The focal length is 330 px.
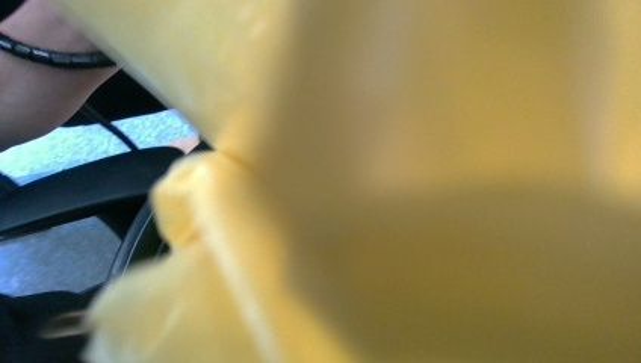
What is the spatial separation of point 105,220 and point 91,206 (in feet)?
0.175

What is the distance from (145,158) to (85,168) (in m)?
0.092

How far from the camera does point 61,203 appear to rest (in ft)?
1.516

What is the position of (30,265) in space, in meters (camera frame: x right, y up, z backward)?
(-0.980, -0.287, -1.107)

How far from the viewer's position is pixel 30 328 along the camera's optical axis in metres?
0.359

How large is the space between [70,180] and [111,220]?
8.1cm

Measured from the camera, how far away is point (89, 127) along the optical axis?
1.452 m

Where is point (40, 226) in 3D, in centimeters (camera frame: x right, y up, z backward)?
(-39.1, -6.3, -45.5)

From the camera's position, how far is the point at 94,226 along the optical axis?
3.916 ft

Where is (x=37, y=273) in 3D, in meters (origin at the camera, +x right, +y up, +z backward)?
(-0.946, -0.308, -1.091)

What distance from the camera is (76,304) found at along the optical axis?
402 mm

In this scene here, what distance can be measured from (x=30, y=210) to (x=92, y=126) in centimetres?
120.1

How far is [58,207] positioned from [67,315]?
158 millimetres

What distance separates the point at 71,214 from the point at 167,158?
0.482 feet

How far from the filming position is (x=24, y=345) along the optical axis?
0.343m

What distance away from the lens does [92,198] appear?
18.20 inches

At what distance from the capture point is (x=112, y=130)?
2.907ft

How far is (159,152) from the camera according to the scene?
0.514 metres
